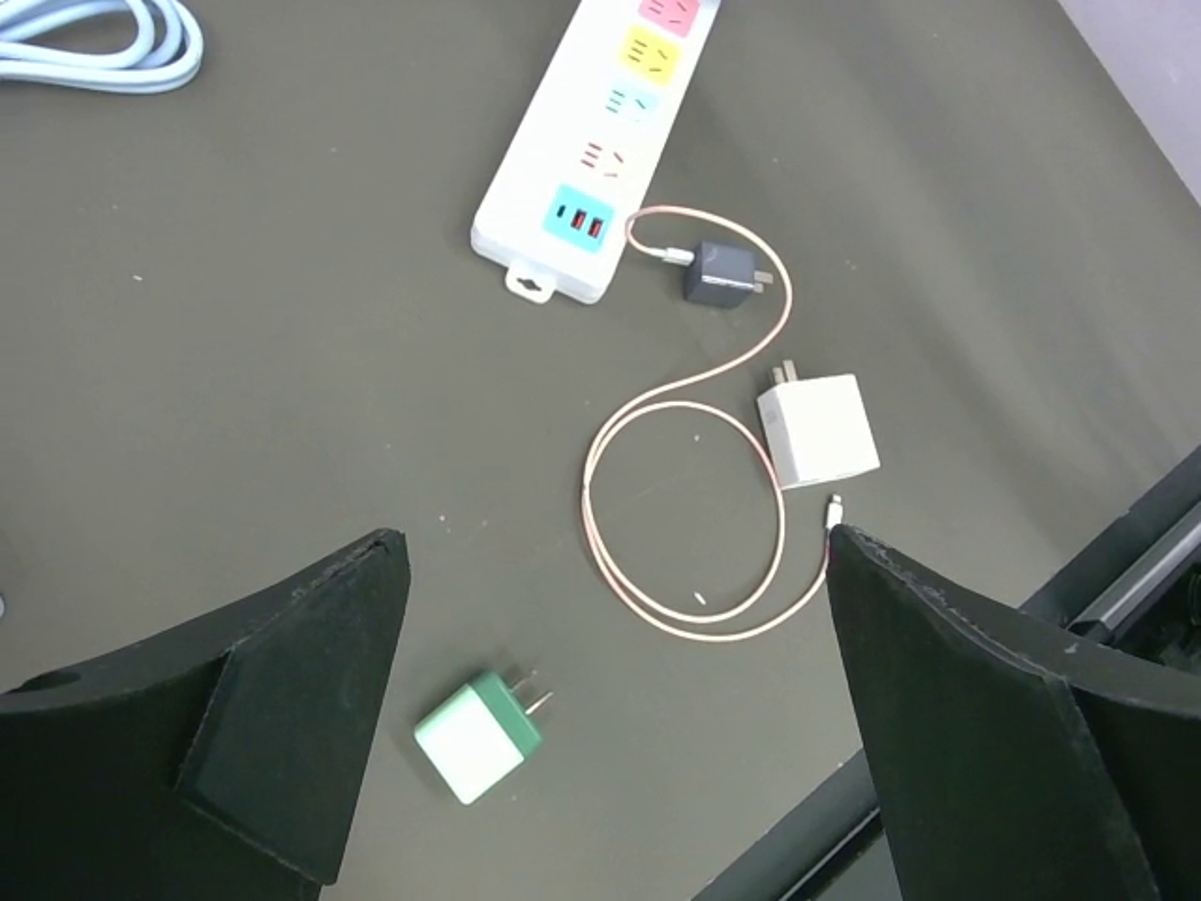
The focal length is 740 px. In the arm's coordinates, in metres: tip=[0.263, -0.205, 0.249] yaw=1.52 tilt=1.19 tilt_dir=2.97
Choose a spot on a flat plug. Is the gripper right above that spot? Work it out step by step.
Flat plug: at (483, 733)
Going straight down, the gripper lands at: (490, 627)
Offset right in the picture ≈ -0.004 m
Offset up in the picture ≈ -0.047 m
Picture right, in the arm's axes = (cos(yaw), sin(yaw)) = (cos(1.52), sin(1.52)) = (0.051, 0.999)
Picture up, in the arm's axes = (-sin(yaw), cos(yaw)) = (-0.999, 0.051)
Move = offset right · picture right + offset up · picture up = -0.004 · (0.051, 0.999) + (-0.047) · (-0.999, 0.051) = (0.047, -0.006) m
Goal = tip + move = (0.263, -0.205) + (0.047, -0.006) = (0.310, -0.211) m
Length of the move = √(0.047² + (-0.006)²) = 0.047 m
Lined up (within 0.02 m)? 0.047 ≥ 0.02, so no
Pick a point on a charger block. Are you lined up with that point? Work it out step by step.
Charger block: at (820, 428)
Going straight down, the gripper lands at: (490, 627)
Offset right in the picture ≈ 0.175 m
Offset up in the picture ≈ 0.110 m
Picture right, in the arm's axes = (cos(yaw), sin(yaw)) = (cos(1.52), sin(1.52)) = (0.051, 0.999)
Picture up, in the arm's axes = (-sin(yaw), cos(yaw)) = (-0.999, 0.051)
Move = offset right · picture right + offset up · picture up = 0.175 · (0.051, 0.999) + 0.110 · (-0.999, 0.051) = (-0.101, 0.180) m
Goal = tip + move = (0.263, -0.205) + (-0.101, 0.180) = (0.162, -0.025) m
Length of the move = √((-0.101)² + 0.180²) = 0.206 m
Lined up (within 0.02 m)? 0.206 ≥ 0.02, so no
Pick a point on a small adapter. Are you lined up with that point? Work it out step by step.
Small adapter: at (721, 274)
Going straight down, the gripper lands at: (490, 627)
Offset right in the picture ≈ 0.117 m
Offset up in the picture ≈ 0.196 m
Picture right, in the arm's axes = (cos(yaw), sin(yaw)) = (cos(1.52), sin(1.52)) = (0.051, 0.999)
Picture up, in the arm's axes = (-sin(yaw), cos(yaw)) = (-0.999, 0.051)
Move = offset right · picture right + offset up · picture up = 0.117 · (0.051, 0.999) + 0.196 · (-0.999, 0.051) = (-0.190, 0.127) m
Goal = tip + move = (0.263, -0.205) + (-0.190, 0.127) = (0.073, -0.078) m
Length of the move = √((-0.190)² + 0.127²) = 0.229 m
Lined up (within 0.02 m)? 0.229 ≥ 0.02, so no
